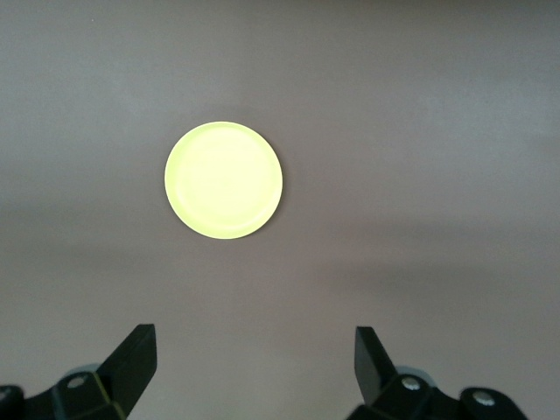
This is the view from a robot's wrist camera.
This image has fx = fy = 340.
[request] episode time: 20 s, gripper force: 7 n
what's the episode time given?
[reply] the episode time is 20 s.
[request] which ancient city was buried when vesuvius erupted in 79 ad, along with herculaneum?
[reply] pompeii
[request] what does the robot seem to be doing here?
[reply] it might be about to pick something up, but the gripper is open and empty so it's hard to tell.
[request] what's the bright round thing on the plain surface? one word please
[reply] plate
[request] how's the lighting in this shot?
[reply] a bit dim, with soft shadows
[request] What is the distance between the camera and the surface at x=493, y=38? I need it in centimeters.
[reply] 50.5 cm or so.
